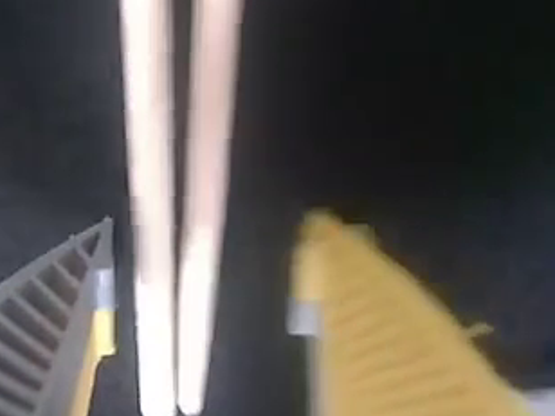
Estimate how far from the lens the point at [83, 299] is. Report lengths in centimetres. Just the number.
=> 11
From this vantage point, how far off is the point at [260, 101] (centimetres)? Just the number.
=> 13
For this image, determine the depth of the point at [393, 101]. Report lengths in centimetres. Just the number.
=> 13
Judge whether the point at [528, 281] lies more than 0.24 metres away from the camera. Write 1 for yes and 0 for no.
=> 0
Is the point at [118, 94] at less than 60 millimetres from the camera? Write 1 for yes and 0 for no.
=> 0
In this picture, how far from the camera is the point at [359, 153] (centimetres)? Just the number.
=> 14
